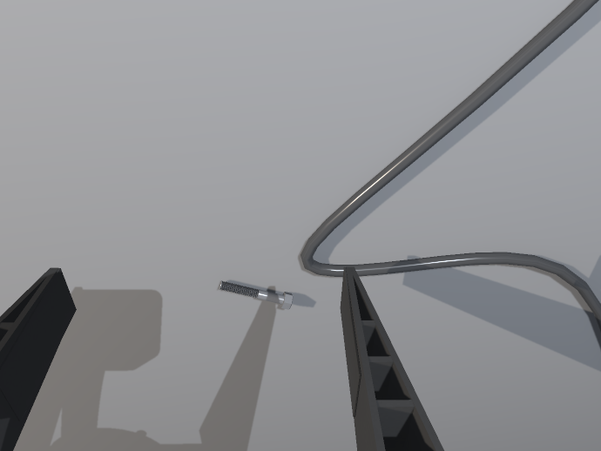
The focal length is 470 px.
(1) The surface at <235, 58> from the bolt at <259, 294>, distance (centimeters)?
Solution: Approximately 12 centimeters.
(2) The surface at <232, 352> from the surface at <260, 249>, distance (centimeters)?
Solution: Approximately 8 centimeters.
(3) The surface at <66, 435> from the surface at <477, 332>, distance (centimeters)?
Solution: Approximately 28 centimeters.
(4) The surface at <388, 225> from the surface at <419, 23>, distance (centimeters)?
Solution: Approximately 9 centimeters.
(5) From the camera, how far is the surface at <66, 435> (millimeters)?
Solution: Approximately 327 millimeters.
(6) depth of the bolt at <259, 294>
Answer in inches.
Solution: Approximately 9 inches.
